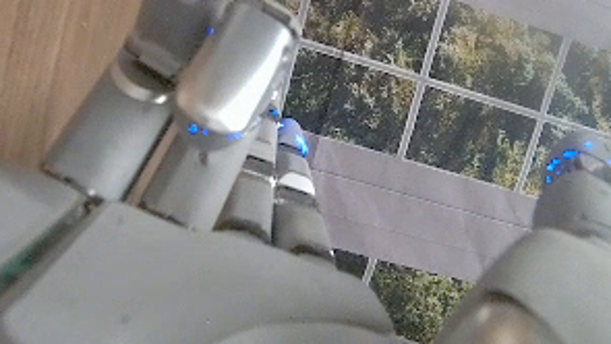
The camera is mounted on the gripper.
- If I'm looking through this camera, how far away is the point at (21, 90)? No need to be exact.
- Looks like 0.19 m.
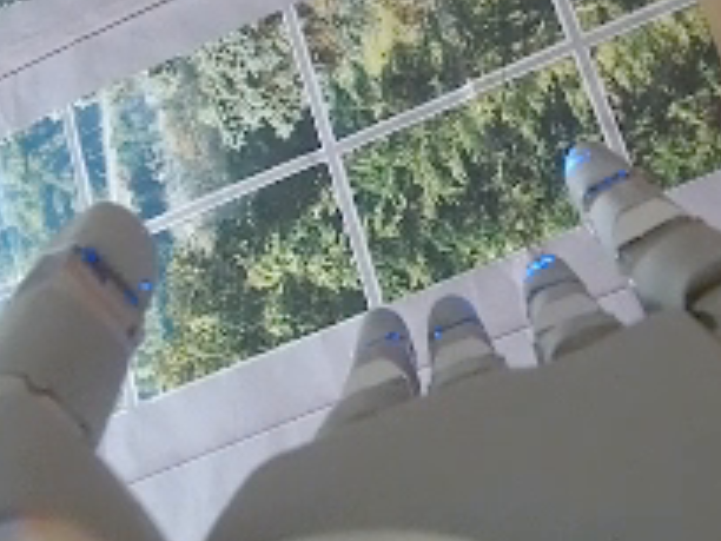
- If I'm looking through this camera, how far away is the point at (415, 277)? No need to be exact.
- Looks like 0.57 m.
